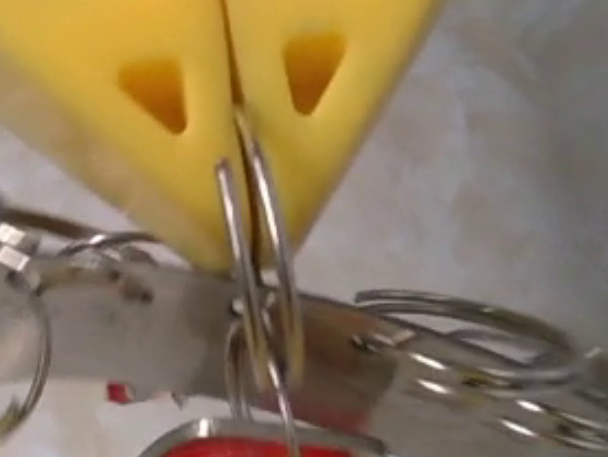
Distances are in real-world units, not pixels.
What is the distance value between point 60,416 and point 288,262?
0.769ft

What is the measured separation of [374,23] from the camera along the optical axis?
6.8 centimetres

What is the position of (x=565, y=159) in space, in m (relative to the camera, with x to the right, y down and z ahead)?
(0.098, -0.026, 0.351)

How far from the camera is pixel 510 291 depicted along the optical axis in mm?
322

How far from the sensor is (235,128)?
0.066m

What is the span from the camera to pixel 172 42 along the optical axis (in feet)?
0.212

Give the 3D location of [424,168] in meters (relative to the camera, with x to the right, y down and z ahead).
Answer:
(0.045, -0.023, 0.343)

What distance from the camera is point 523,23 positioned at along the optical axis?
0.384m

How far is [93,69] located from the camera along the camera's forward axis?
0.209ft

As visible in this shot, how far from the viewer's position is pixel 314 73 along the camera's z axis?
70 millimetres

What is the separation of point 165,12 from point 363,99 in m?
0.017

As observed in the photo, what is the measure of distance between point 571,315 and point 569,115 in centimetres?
8.7

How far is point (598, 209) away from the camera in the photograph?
1.120ft
